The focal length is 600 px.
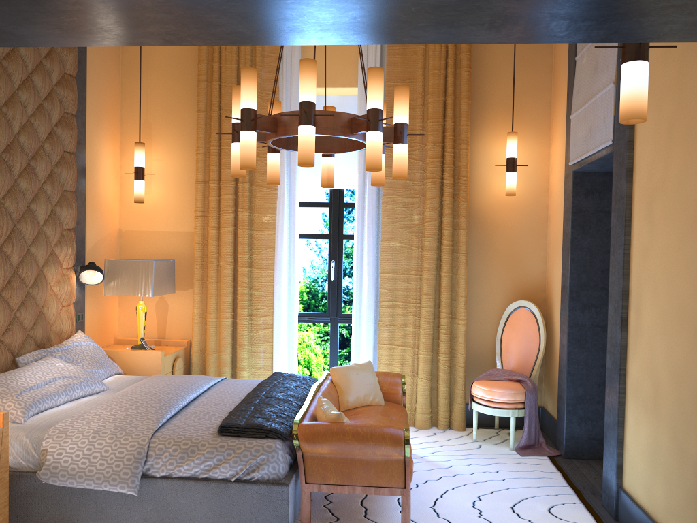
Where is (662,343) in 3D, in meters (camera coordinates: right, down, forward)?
(1.56, 0.34, 3.00)

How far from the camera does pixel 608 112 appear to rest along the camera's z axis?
3.71 metres

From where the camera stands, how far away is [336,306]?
18.7ft

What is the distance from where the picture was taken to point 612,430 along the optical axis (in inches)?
139

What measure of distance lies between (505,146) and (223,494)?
3760 mm

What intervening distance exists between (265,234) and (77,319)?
5.51ft

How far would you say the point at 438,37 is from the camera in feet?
5.52

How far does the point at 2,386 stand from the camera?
350 centimetres

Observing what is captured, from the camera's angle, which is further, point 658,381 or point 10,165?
point 10,165

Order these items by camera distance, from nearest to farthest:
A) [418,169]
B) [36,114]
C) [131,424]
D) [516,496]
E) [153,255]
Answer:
[131,424], [516,496], [36,114], [418,169], [153,255]

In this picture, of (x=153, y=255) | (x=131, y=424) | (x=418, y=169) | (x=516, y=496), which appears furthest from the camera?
(x=153, y=255)

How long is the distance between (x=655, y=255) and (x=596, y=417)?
1.87m

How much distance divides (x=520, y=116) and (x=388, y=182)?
1295mm

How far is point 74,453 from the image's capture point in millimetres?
3078

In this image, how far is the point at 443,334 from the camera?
5181 millimetres

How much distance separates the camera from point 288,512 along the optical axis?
3039 mm

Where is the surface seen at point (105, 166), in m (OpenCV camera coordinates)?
(-2.15, -0.95, 5.33)

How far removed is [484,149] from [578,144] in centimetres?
112

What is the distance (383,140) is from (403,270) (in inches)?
76.5

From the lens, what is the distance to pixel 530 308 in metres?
5.12

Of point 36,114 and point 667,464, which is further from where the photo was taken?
point 36,114

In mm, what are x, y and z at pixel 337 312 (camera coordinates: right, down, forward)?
(-100, 367, 5725)

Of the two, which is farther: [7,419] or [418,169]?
[418,169]
